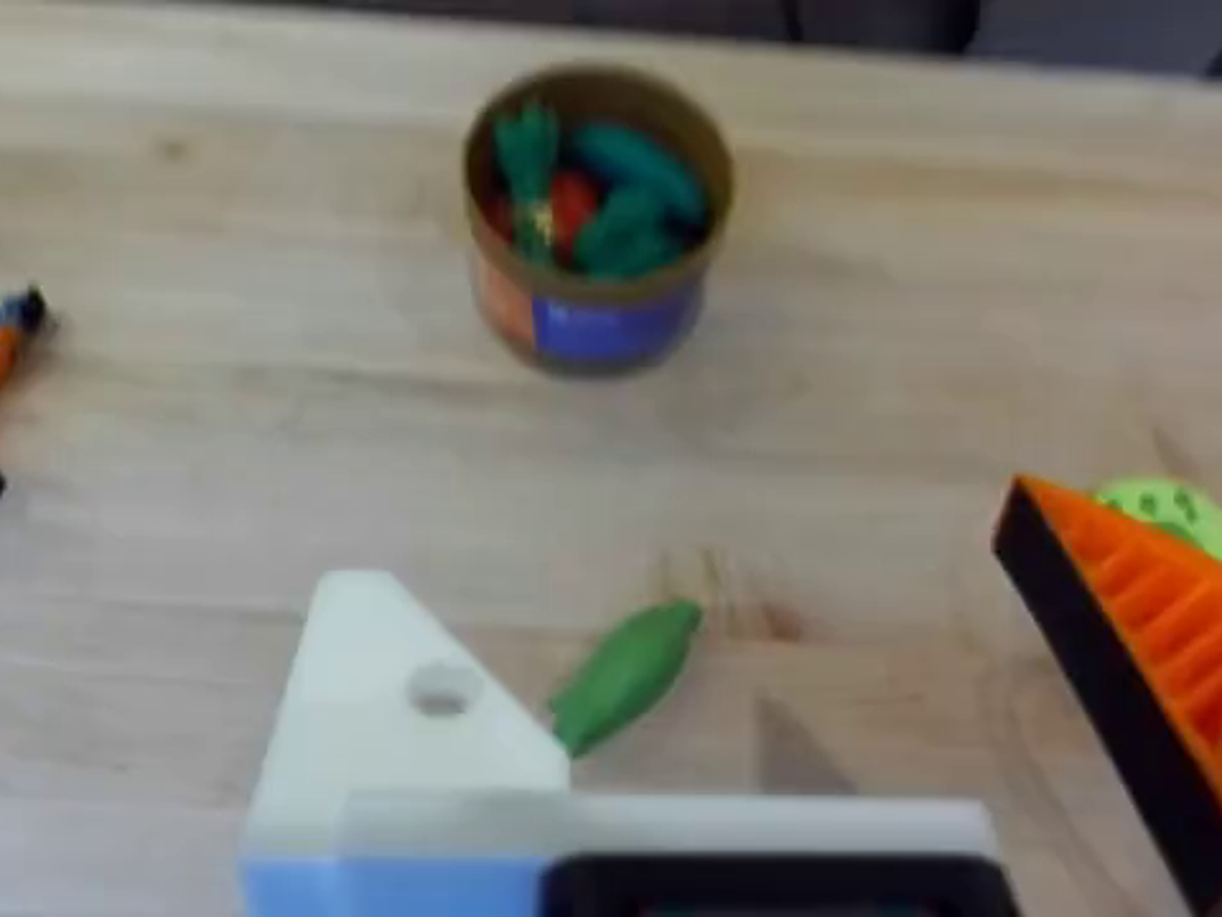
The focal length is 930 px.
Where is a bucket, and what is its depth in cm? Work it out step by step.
Pixel: (586, 327)
Opposite edges: (598, 64), (598, 370)
Apparent size = 370 − 64 = 306 px
True size ≈ 16.0 cm
Distance from the camera = focal length × true size / apparent size = 930 × 16.0 / 306 = 48.6 cm
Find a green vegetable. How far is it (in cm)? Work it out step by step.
Pixel: (619, 683)
Opposite edges: (598, 644), (655, 702)
Apparent size = √((655 − 598)² + (702 − 644)²) = 81 px
True size ≈ 3.7 cm
Distance from the camera = focal length × true size / apparent size = 930 × 3.7 / 81 = 42.5 cm
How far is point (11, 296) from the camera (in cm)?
50.4
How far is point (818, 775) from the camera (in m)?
0.434
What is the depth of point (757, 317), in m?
0.545
